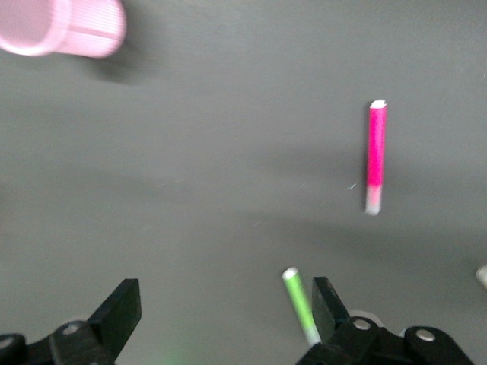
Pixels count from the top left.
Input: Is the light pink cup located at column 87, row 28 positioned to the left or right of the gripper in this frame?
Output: left
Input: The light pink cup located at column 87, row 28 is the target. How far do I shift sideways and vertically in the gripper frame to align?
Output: 5.5 inches left, 7.9 inches up
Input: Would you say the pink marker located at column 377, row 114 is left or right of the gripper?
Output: right
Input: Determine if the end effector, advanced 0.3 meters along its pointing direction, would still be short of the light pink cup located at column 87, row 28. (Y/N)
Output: N
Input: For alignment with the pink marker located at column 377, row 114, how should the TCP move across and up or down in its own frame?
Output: 6.1 inches right, 5.0 inches up
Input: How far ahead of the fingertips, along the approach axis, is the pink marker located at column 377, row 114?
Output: 6.7 inches
